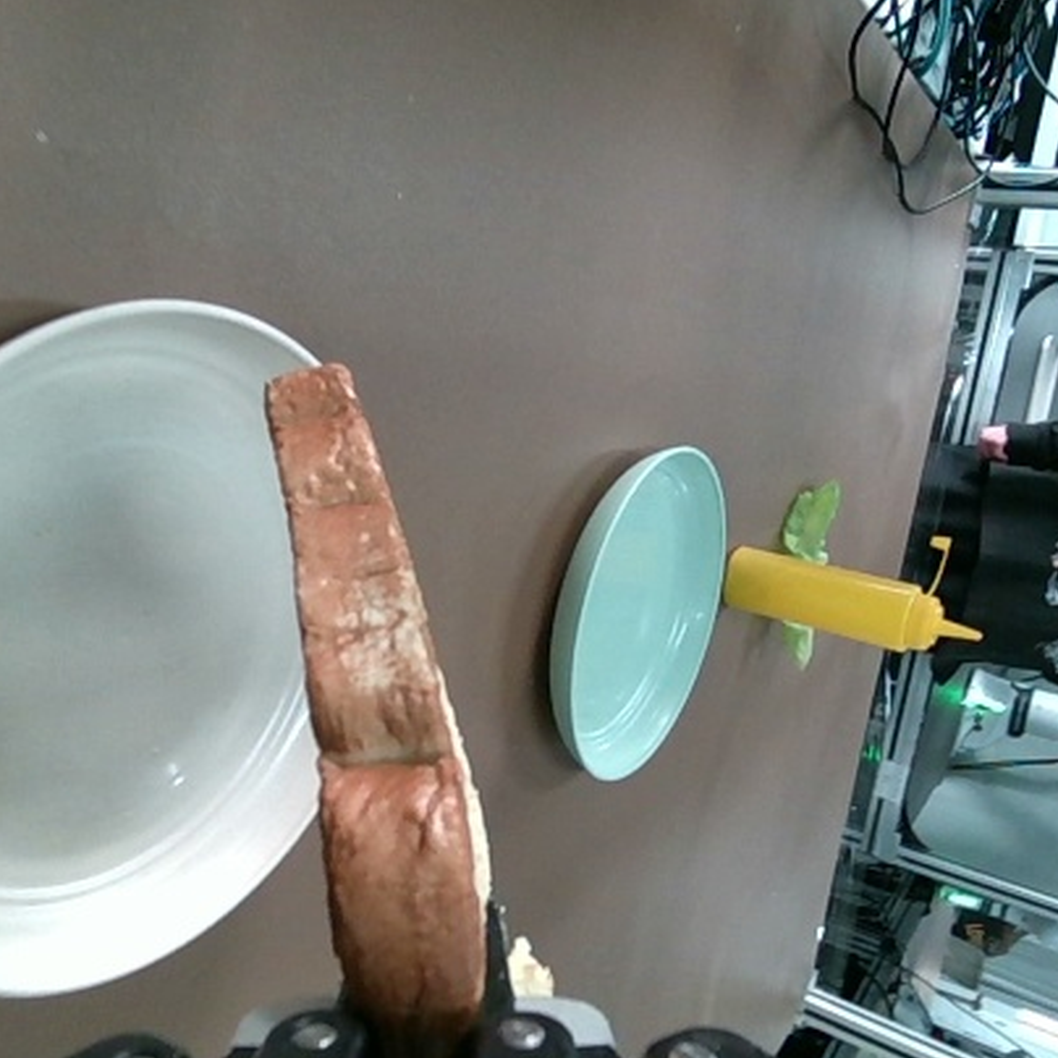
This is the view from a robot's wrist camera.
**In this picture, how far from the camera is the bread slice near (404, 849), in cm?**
I'd say 11.7 cm.

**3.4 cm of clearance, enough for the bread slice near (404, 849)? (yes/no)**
yes

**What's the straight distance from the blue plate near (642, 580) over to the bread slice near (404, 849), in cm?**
50.7 cm

